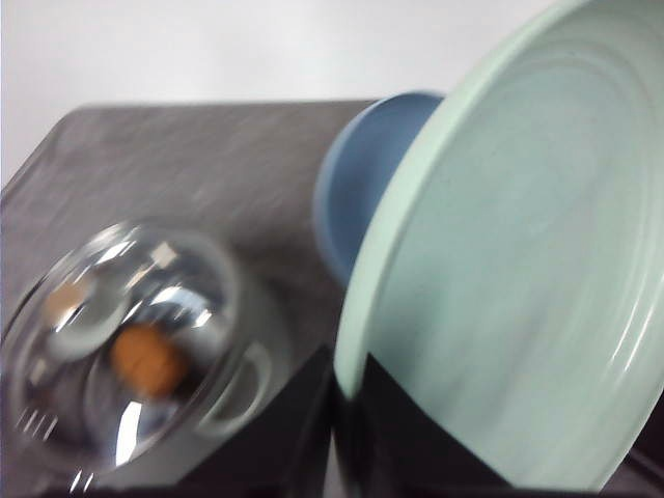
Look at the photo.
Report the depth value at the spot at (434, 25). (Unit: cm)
57.4
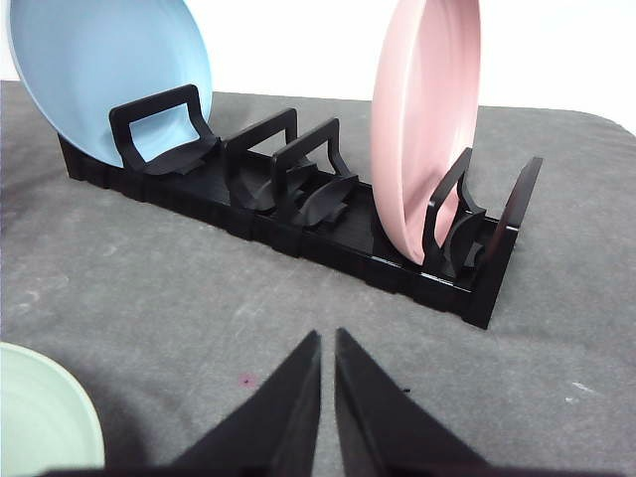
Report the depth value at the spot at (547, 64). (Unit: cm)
64.8
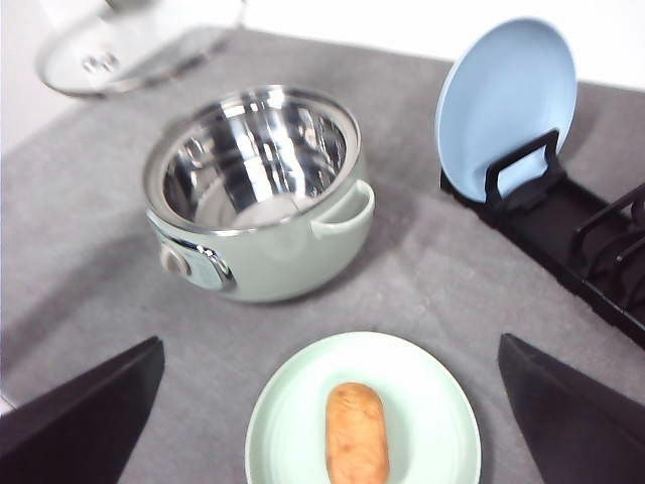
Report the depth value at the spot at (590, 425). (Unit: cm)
7.9
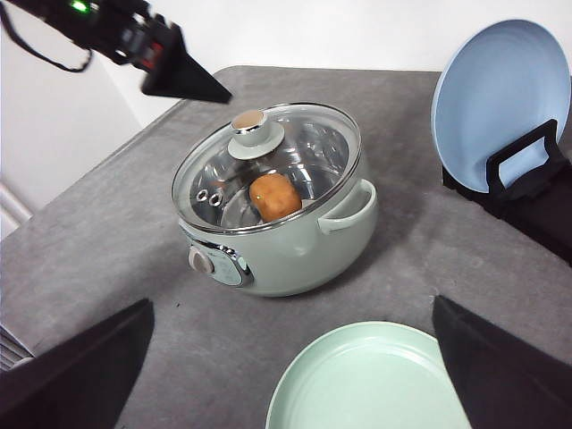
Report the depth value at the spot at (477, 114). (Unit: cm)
50.0
